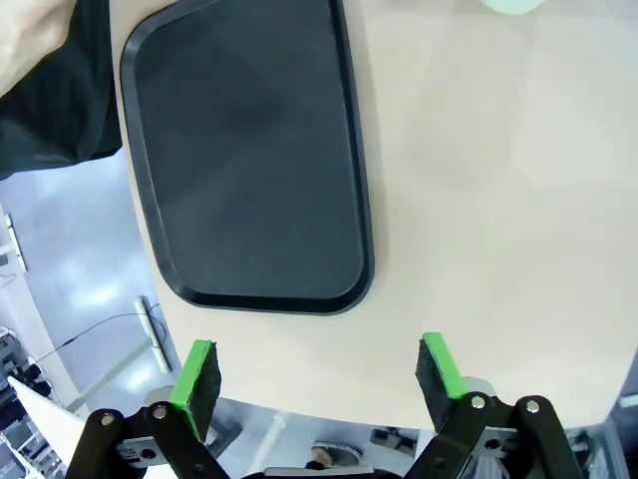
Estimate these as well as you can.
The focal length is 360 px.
Tell which is farther away: pixel [49, 236] or pixel [215, 78]. The farther one is pixel [49, 236].
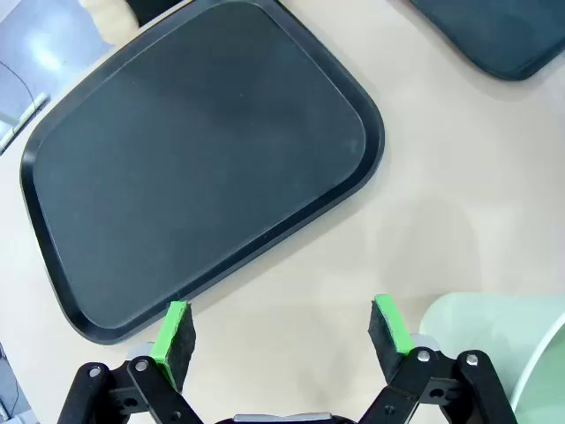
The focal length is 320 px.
Tell which is farther away: pixel [316, 194] or pixel [385, 409]. The farther one is pixel [316, 194].
